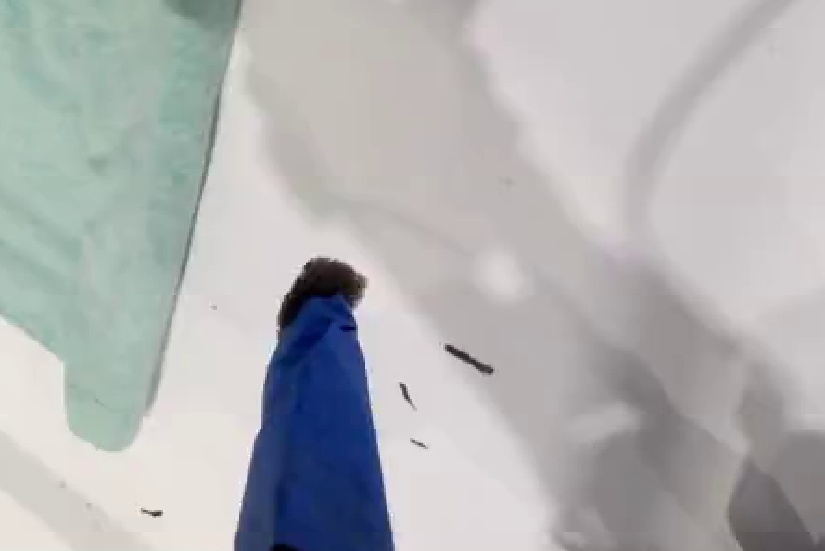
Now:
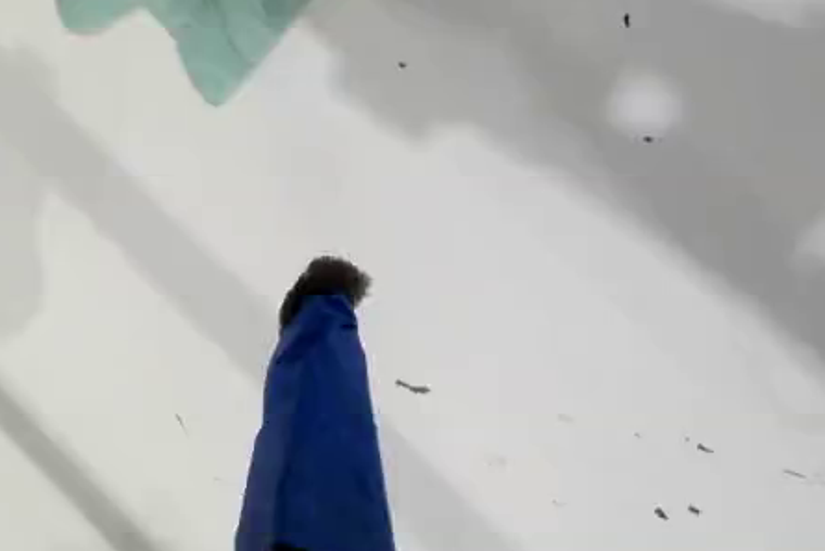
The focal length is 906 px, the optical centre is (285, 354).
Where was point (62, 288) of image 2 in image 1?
out of view
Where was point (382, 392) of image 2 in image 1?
[125, 486]
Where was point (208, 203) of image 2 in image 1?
out of view
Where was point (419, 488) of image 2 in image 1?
out of view
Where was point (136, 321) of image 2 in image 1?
out of view
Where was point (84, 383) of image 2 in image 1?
out of view
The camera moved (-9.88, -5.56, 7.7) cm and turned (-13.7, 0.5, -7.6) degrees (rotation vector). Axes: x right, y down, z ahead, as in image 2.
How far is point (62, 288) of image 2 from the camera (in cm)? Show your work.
In image 1: out of view, so can't triangulate
Depth by eye ≈ 34.2 cm
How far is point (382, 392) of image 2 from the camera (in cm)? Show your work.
In image 1: (125, 486)
Lens distortion: small
With the camera's turn undone = (125, 486) rotated by (13.7, -0.5, 7.6) degrees = (116, 246)
Shift in x = 116 - 382 = -266 px
Pixels from centre = 116 - 285 = -169 px
Depth = (focal length · move right - pixels from centre · move ahead) / shift = (906 · (-9.88) - (-169) · 7.7) / (-266) = (-8951.28 - (-1301.3)) / (-266) = -7649.98 / (-266) = 28.8 cm
